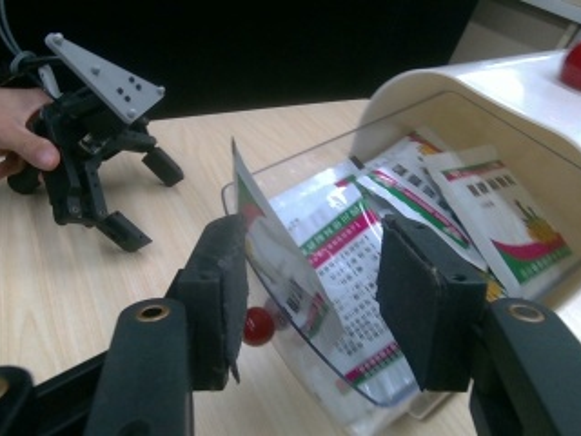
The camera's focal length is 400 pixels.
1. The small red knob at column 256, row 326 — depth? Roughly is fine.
169 millimetres
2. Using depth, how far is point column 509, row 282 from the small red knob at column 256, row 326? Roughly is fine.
113 millimetres
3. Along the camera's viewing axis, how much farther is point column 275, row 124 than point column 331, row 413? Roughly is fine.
358 millimetres
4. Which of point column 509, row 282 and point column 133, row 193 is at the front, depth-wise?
point column 509, row 282
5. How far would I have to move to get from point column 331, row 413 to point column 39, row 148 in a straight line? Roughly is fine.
258 millimetres
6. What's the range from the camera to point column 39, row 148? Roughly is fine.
271 millimetres
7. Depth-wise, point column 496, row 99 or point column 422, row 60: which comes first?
point column 496, row 99
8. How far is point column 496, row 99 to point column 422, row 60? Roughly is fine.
1305 millimetres
